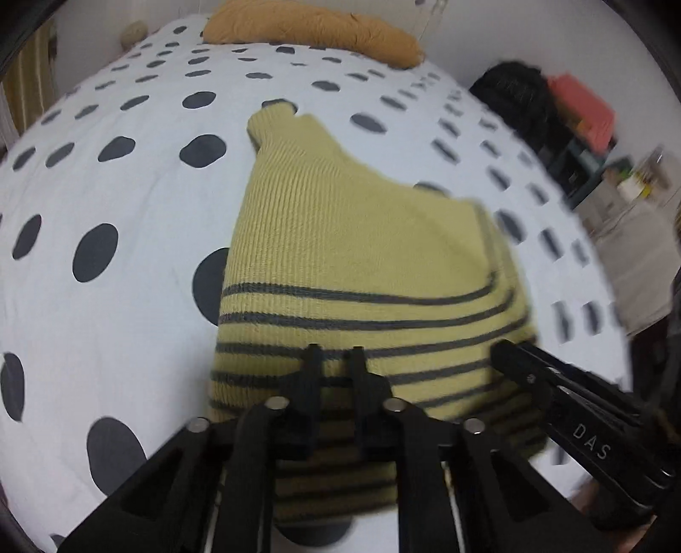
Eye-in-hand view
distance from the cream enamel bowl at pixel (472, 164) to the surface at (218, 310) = Not found
